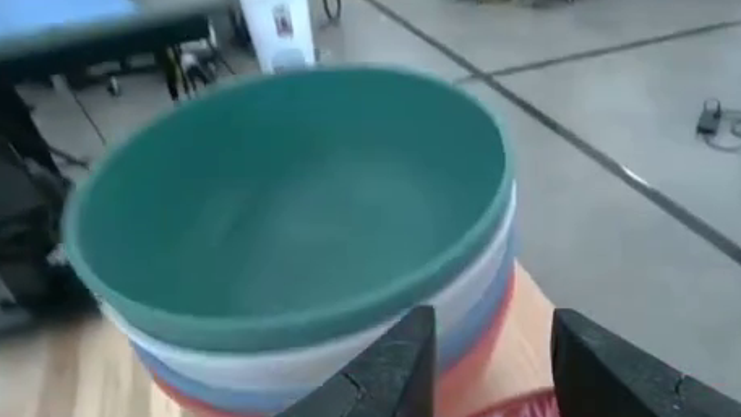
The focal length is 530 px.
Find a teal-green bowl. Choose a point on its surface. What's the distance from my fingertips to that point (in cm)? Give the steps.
Where the fingertips would meet: at (499, 330), depth ≈ 10.9 cm
Teal-green bowl: at (291, 206), depth ≈ 24.8 cm
Ahead = object depth − fingertip depth = 24.8 − 10.9 = 13.9 cm
Right of the fingertips ≈ -8.5 cm
Down from the fingertips ≈ -3.4 cm
Total distance = √(ahead² + right² + down²) = √(13.9² + (-8.5)² + (-3.4)²) = 16.6 cm
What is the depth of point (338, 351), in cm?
14.9
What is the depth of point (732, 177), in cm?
214.7
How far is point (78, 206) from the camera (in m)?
0.17
